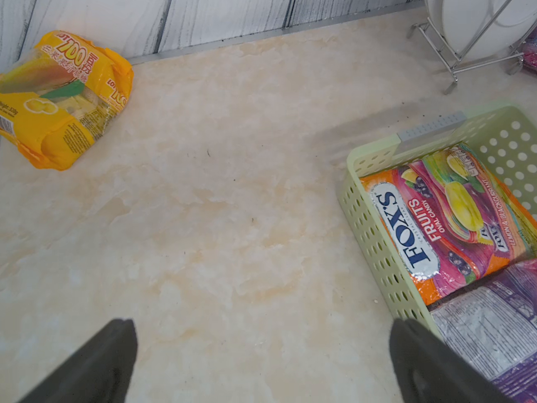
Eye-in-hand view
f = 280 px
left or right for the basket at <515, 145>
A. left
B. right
B.
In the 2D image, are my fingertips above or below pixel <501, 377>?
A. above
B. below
A.
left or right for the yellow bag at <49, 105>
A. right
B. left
B.
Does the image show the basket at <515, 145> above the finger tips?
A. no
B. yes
B.
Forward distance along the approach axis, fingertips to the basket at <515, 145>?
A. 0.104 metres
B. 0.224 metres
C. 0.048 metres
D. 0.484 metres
B.
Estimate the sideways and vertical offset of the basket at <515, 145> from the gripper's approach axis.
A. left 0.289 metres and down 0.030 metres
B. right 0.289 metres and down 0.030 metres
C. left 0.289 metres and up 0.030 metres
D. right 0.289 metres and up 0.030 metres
B.
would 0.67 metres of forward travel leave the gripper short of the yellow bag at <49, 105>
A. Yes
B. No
B.
